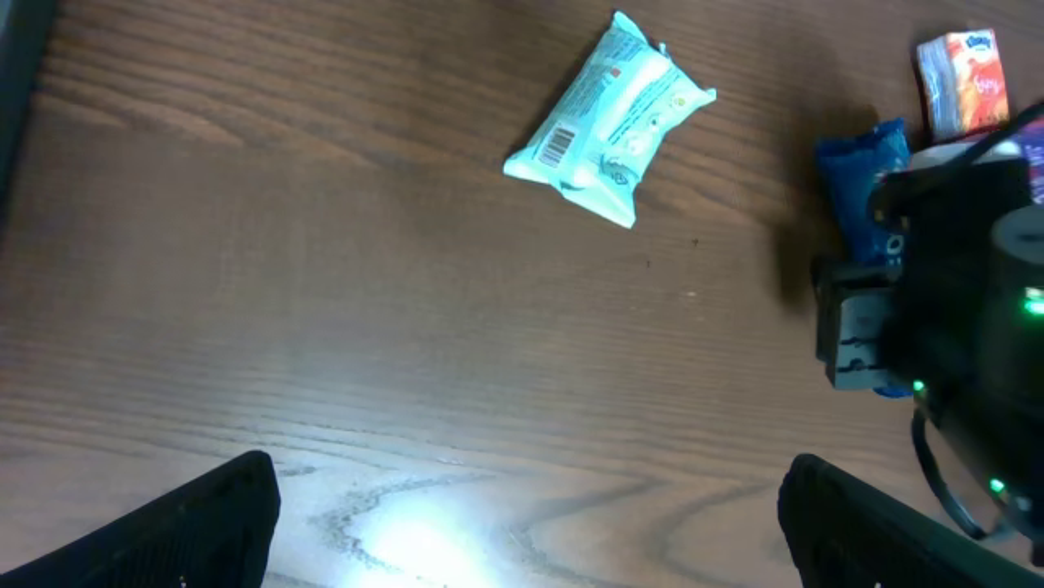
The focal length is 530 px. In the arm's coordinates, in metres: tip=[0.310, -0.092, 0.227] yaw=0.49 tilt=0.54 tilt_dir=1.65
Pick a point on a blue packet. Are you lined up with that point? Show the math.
Blue packet: pixel (868, 155)
Where the gripper would land: (434, 361)
Offset right in the picture ≈ 0.282 m
Offset up in the picture ≈ 0.138 m
Picture right, in the arm's axes = (cos(yaw), sin(yaw)) = (cos(0.49), sin(0.49)) = (0.882, 0.471)
Picture up, in the arm's axes = (-sin(yaw), cos(yaw)) = (-0.471, 0.882)
Move = offset right · picture right + offset up · picture up = 0.282 · (0.882, 0.471) + 0.138 · (-0.471, 0.882) = (0.184, 0.255) m
Goal = tip + move = (0.310, -0.092) + (0.184, 0.255) = (0.494, 0.163) m
Length of the move = √(0.184² + 0.255²) = 0.314 m
Lined up (within 0.02 m)? 0.314 ≥ 0.02, so no
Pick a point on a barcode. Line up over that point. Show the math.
Barcode: pixel (557, 147)
Where the gripper would land: (434, 361)
Offset right in the picture ≈ 0.066 m
Offset up in the picture ≈ 0.127 m
Picture right, in the arm's axes = (cos(yaw), sin(yaw)) = (cos(0.49), sin(0.49)) = (0.882, 0.471)
Picture up, in the arm's axes = (-sin(yaw), cos(yaw)) = (-0.471, 0.882)
Move = offset right · picture right + offset up · picture up = 0.066 · (0.882, 0.471) + 0.127 · (-0.471, 0.882) = (-0.002, 0.143) m
Goal = tip + move = (0.310, -0.092) + (-0.002, 0.143) = (0.308, 0.051) m
Length of the move = √((-0.002)² + 0.143²) = 0.143 m
Already lined up (within 0.02 m)? 0.143 ≥ 0.02, so no
